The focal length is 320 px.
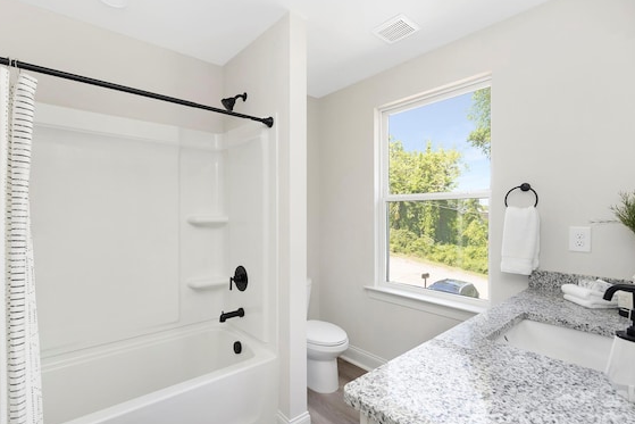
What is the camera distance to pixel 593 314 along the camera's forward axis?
131 cm

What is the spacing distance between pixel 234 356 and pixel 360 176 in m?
1.67

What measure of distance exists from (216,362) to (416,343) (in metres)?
1.42

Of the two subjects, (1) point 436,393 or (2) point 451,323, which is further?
(2) point 451,323

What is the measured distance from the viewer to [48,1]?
1.68m

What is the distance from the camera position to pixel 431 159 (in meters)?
2.39

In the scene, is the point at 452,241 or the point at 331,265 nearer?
the point at 452,241

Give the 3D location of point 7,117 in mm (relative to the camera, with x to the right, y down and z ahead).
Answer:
(-1010, -307, 1002)

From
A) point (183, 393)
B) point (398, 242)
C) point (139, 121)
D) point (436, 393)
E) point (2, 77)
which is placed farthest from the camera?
point (398, 242)

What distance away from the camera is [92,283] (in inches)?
73.2

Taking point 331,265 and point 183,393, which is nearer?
point 183,393

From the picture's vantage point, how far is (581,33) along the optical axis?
1.62 metres

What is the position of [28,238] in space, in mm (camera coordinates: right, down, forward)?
(-971, 88, 1040)

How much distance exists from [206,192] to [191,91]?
0.76 meters

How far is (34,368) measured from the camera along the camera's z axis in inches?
40.9

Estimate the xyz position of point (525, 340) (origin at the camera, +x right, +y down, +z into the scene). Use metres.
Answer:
(0.87, 0.53, 1.34)

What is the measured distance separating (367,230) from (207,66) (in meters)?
1.80

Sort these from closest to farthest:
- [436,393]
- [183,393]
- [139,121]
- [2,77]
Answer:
1. [436,393]
2. [2,77]
3. [183,393]
4. [139,121]

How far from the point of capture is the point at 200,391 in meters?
1.52

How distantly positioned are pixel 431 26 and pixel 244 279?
1991 millimetres

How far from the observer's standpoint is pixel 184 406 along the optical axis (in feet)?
4.83

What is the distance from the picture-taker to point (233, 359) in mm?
2080

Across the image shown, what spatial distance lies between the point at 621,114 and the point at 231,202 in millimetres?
2238
